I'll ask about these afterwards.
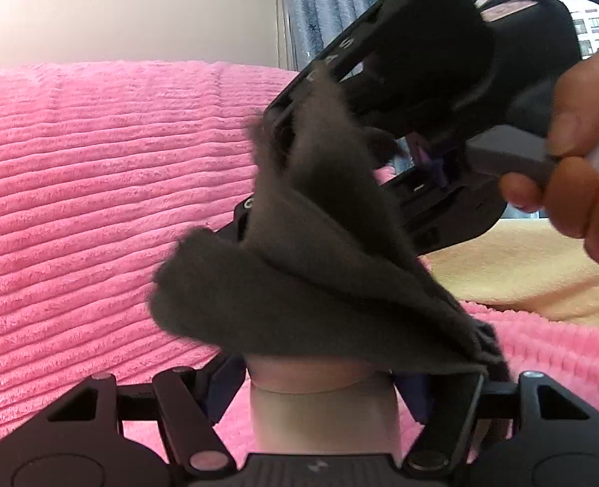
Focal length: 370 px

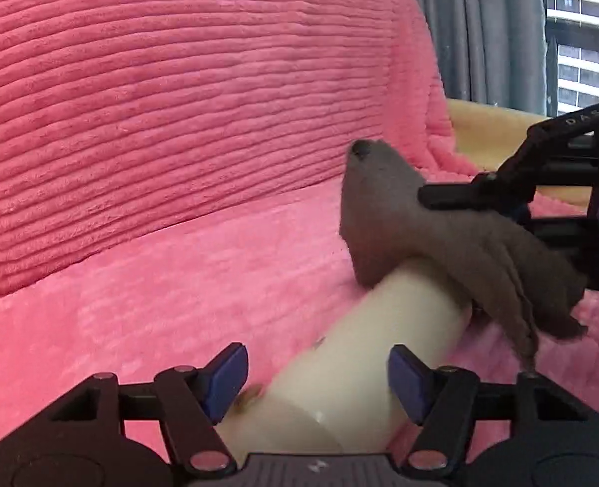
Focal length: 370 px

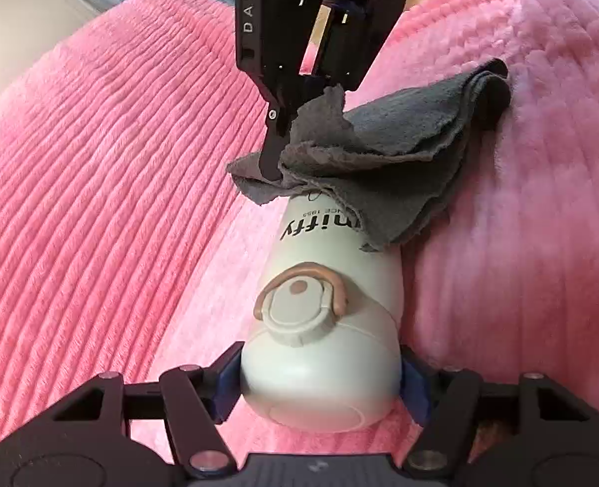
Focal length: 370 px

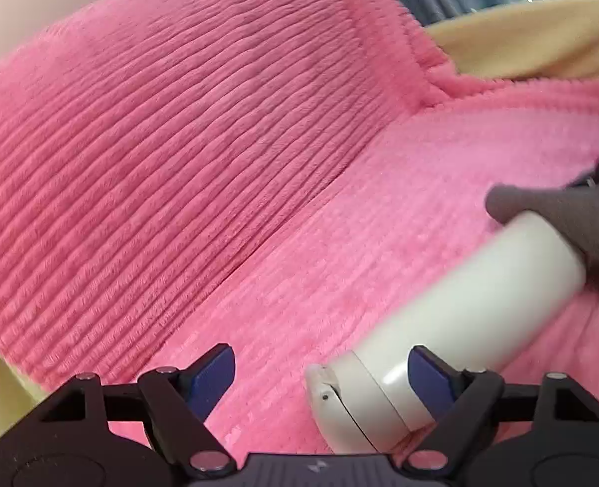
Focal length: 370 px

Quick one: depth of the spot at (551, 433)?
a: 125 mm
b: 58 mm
b: 58 mm
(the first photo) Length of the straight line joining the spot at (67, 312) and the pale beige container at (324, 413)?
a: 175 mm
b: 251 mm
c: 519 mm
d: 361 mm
d: 361 mm
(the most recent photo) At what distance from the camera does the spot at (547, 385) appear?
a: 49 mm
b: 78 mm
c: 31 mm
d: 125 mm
b: 78 mm
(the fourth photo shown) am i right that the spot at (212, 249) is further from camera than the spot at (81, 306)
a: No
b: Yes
b: Yes
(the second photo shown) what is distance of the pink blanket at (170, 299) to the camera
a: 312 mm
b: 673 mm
a: 312 mm
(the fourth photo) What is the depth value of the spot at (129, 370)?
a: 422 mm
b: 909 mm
a: 422 mm
